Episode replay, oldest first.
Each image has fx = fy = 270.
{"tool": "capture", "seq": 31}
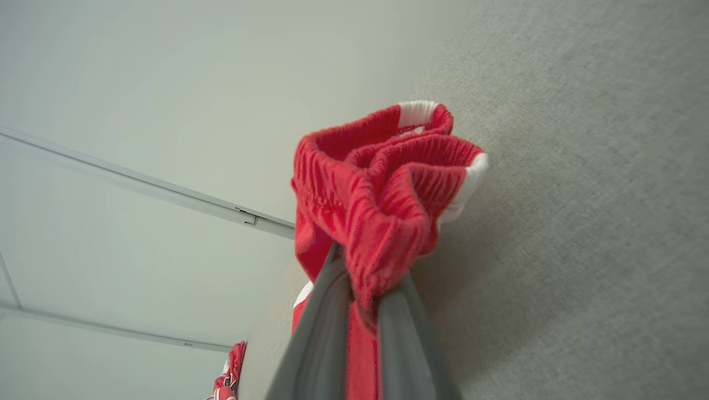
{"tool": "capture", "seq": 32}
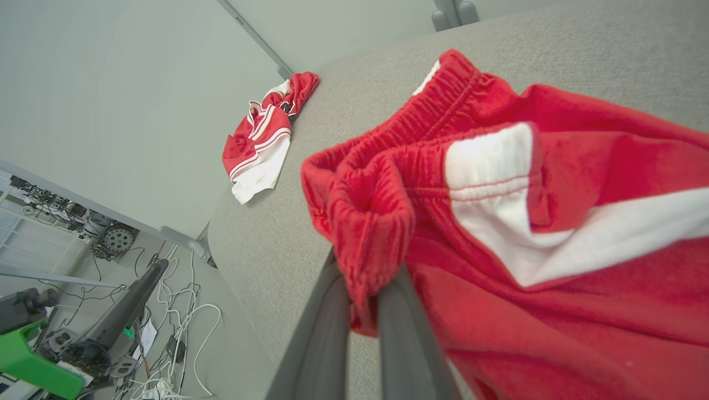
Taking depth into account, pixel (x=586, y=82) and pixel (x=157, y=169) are 126.8 cm apart.
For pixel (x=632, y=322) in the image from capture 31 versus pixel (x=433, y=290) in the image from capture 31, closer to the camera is pixel (x=632, y=322) in the image from capture 31.
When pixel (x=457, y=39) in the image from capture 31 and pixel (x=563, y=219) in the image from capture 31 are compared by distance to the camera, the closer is pixel (x=563, y=219) in the image from capture 31.
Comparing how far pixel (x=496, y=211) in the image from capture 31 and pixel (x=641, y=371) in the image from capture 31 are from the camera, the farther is pixel (x=496, y=211) in the image from capture 31.
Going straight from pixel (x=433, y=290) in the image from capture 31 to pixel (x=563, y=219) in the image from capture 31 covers 7.7 cm.
